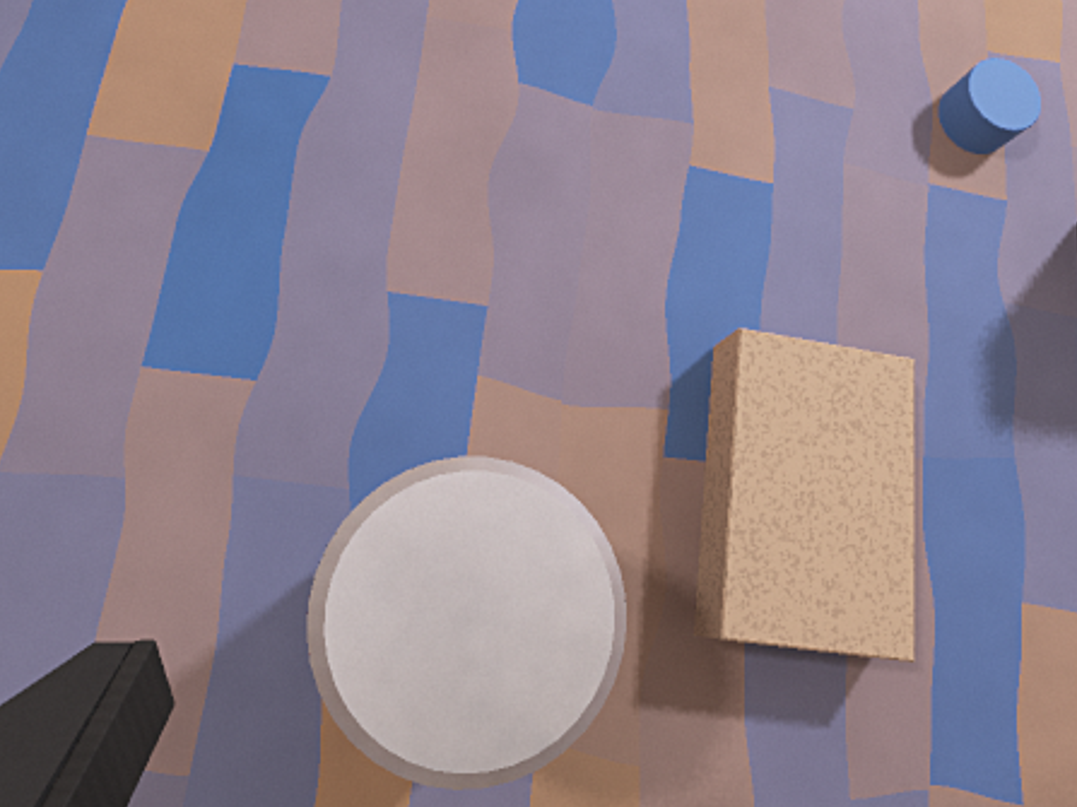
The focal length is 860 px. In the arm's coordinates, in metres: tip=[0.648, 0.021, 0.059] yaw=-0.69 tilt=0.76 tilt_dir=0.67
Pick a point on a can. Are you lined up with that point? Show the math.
Can: at (466, 622)
Where the gripper would land if lowered straight down: (504, 622)
Offset right in the image: about -0.009 m
Offset up in the image: about -0.001 m
Image right, in the arm's axes = (cos(yaw), sin(yaw)) = (cos(-0.69), sin(-0.69)) = (0.771, -0.637)
Image up, in the arm's axes = (-sin(yaw), cos(yaw)) = (0.637, 0.771)
Move = offset right * image right + offset up * image up = -0.009 * (0.771, -0.637) + (-0.001) * (0.637, 0.771) = (-0.008, 0.005) m
New position = tip + move = (0.648, 0.021) + (-0.008, 0.005) = (0.640, 0.026) m
Length of the move = sqrt((-0.008)^2 + 0.005^2) = 0.009 m
Lined up (within 0.02 m)? 0.009 < 0.02, so yes
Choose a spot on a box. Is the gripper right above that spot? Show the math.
Box: at (808, 497)
Where the gripper would land if lowered straight down: (504, 622)
Offset right in the image: about 0.121 m
Offset up in the image: about 0.037 m
Image right, in the arm's axes = (cos(yaw), sin(yaw)) = (cos(-0.69), sin(-0.69)) = (0.771, -0.637)
Image up, in the arm's axes = (-sin(yaw), cos(yaw)) = (0.637, 0.771)
Move = offset right * image right + offset up * image up = 0.121 * (0.771, -0.637) + 0.037 * (0.637, 0.771) = (0.117, -0.049) m
New position = tip + move = (0.648, 0.021) + (0.117, -0.049) = (0.765, -0.028) m
Length of the move = sqrt(0.117^2 + (-0.049)^2) = 0.127 m
Lined up (within 0.02 m)? 0.127 >= 0.02, so no
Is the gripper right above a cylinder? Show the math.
Cylinder: at (989, 107)
Where the gripper would land if lowered straight down: (504, 622)
Offset right in the image: about 0.225 m
Offset up in the image: about 0.206 m
Image right, in the arm's axes = (cos(yaw), sin(yaw)) = (cos(-0.69), sin(-0.69)) = (0.771, -0.637)
Image up, in the arm's axes = (-sin(yaw), cos(yaw)) = (0.637, 0.771)
Move = offset right * image right + offset up * image up = 0.225 * (0.771, -0.637) + 0.206 * (0.637, 0.771) = (0.305, 0.016) m
New position = tip + move = (0.648, 0.021) + (0.305, 0.016) = (0.953, 0.037) m
Length of the move = sqrt(0.305^2 + 0.016^2) = 0.305 m
Lined up (within 0.02 m)? 0.305 >= 0.02, so no
